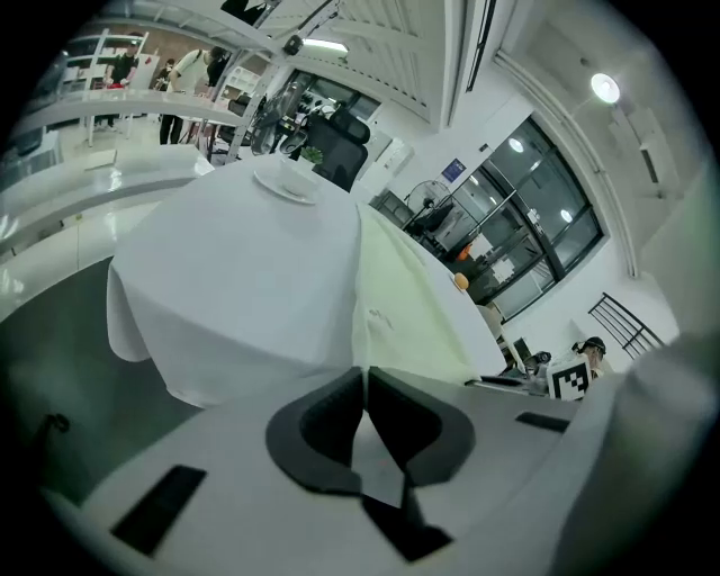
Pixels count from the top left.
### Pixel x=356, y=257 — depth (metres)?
0.310

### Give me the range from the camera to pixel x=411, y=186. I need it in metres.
3.065

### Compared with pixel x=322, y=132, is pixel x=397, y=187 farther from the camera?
Yes

